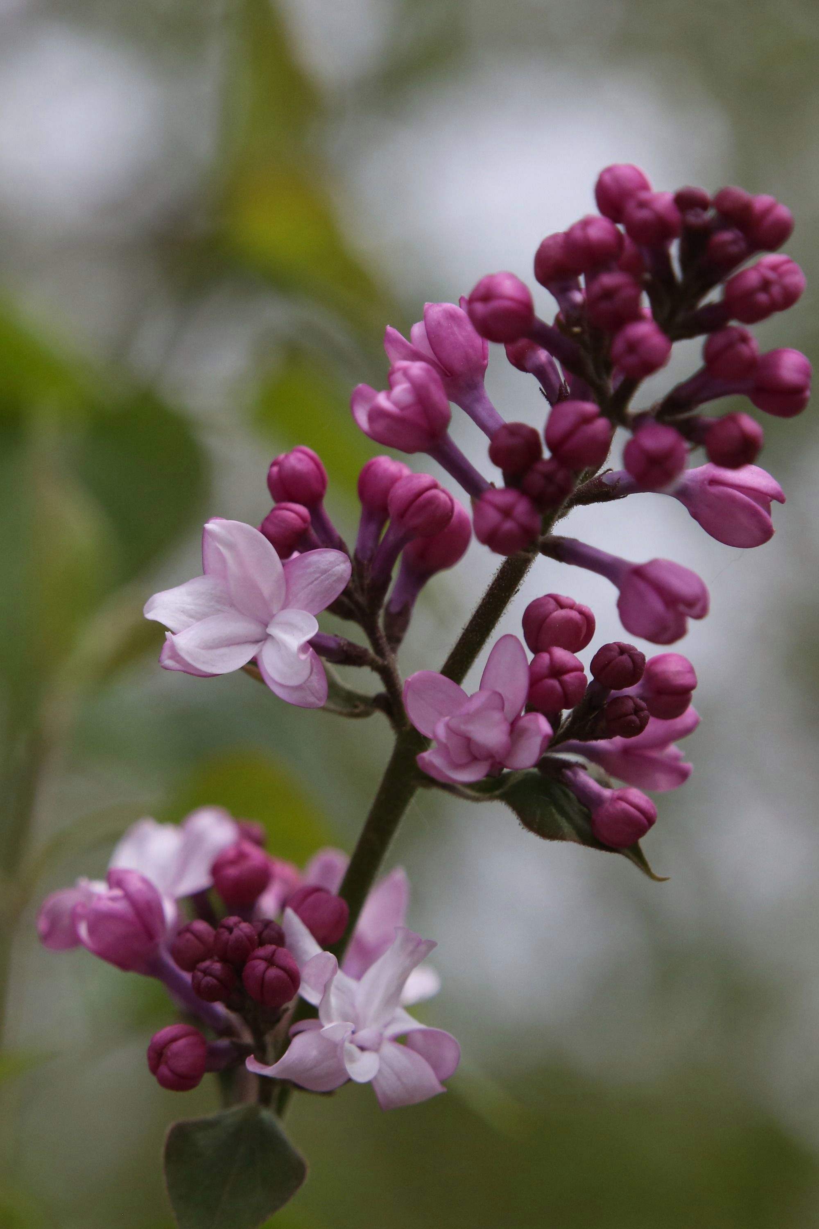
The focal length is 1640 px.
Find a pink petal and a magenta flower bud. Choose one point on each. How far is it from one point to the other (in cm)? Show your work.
Pink petal: at (245, 567), depth ≈ 18.0 cm
Magenta flower bud: at (764, 289), depth ≈ 17.0 cm
Difference across the image ≈ 6.2 cm
Depth difference = 18.0 − 17.0 = 1.0 cm
Distance = √(difference across the image² + depth difference²) = √(6.2² + 1.0²) = 6.3 cm
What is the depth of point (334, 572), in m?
0.18
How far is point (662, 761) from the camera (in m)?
0.19
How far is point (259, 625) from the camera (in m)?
0.18
